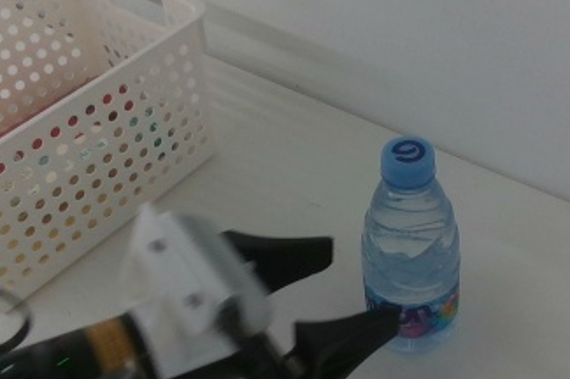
The bottle has a depth from the camera of 464 mm.
The bottle measures 59 mm across.
